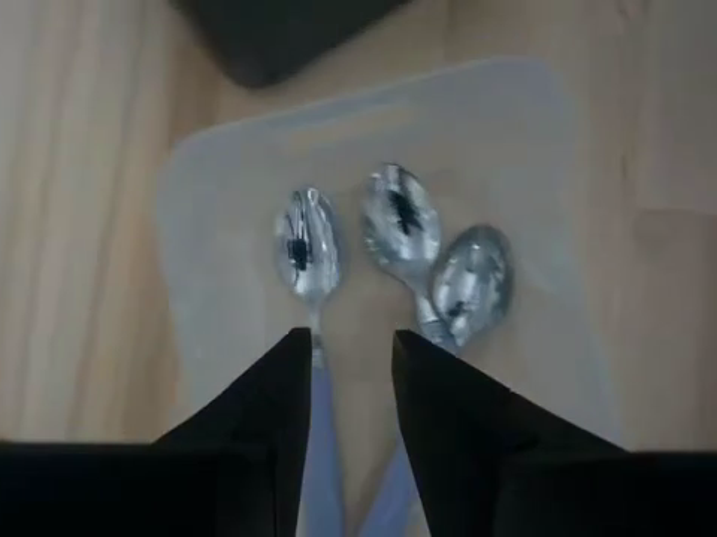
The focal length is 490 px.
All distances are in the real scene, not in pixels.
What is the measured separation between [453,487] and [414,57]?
20.4cm

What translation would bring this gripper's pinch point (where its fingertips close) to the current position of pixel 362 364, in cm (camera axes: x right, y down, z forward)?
(0.1, 2.3, 10.6)

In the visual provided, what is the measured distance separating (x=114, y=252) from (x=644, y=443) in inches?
9.98

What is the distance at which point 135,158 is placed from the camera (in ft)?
0.751

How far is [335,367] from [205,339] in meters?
0.062

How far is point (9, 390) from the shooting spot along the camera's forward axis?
0.221m

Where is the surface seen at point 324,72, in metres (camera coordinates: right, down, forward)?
(-0.016, -0.093, 0.230)

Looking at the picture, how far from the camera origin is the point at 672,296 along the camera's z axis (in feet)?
0.717

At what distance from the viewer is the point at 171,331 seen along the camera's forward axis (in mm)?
222

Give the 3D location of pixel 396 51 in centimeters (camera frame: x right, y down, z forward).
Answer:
(1.7, -10.2, 23.0)

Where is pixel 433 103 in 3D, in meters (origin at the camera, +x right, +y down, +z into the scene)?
(0.034, -0.076, 0.227)

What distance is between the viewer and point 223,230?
225mm

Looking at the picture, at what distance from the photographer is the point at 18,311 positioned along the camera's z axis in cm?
22.4

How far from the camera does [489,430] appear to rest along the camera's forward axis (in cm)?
6.5

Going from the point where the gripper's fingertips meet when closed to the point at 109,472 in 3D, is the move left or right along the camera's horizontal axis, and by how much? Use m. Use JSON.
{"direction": "left", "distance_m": 0.018}

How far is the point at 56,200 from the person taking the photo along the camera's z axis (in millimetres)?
228

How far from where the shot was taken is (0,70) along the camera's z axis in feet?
0.776

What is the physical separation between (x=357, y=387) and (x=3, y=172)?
0.681 ft

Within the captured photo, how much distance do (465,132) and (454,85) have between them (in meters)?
0.023

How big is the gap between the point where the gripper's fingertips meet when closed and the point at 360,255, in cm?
11.2

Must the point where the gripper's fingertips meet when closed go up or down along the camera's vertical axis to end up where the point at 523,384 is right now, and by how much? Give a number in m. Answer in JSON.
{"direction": "down", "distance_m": 0.030}

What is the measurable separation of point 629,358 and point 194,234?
20.2 centimetres
